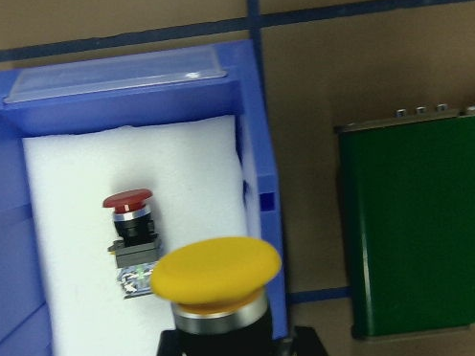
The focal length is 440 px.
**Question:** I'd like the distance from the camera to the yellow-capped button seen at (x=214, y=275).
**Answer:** approx. 13.7 cm

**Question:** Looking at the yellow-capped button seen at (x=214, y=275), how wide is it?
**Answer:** approx. 4.3 cm

